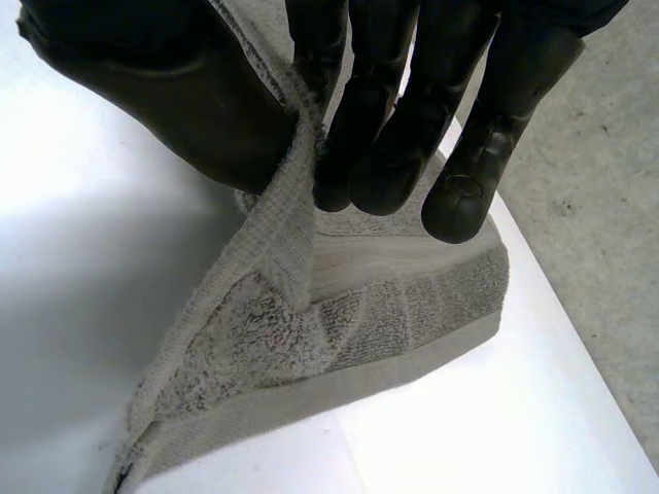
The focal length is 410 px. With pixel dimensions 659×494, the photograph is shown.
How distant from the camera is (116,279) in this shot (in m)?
0.161

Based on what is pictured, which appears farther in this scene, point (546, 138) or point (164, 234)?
point (546, 138)

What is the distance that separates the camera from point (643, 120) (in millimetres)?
546

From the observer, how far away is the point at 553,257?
24.65 inches

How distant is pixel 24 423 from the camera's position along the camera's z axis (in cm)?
12.2

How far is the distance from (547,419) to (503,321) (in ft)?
0.317

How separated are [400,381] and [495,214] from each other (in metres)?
0.427

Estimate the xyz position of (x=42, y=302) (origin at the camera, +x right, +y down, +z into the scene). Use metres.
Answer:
(-0.099, 0.020, 0.140)

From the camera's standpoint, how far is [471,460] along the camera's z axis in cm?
26.6

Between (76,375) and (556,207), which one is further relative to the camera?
(556,207)

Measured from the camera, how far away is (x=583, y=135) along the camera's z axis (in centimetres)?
59.0

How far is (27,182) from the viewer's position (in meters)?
0.155

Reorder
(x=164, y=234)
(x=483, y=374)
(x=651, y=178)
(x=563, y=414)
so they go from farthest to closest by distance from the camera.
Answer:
(x=651, y=178) > (x=563, y=414) > (x=483, y=374) > (x=164, y=234)

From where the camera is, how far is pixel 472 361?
326mm

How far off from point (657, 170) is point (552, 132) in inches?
5.66

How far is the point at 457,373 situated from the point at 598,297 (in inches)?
16.48

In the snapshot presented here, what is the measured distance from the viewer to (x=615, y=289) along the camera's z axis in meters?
0.578

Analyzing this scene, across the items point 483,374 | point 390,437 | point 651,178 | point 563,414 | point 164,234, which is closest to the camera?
point 164,234

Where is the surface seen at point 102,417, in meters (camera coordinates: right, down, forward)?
(-0.076, 0.059, 0.136)

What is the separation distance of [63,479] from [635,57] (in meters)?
0.732

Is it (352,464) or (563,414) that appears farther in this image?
(563,414)

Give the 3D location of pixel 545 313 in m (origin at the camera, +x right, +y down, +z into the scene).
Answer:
(0.290, 0.092, 0.534)

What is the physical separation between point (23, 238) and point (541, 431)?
40.6 centimetres
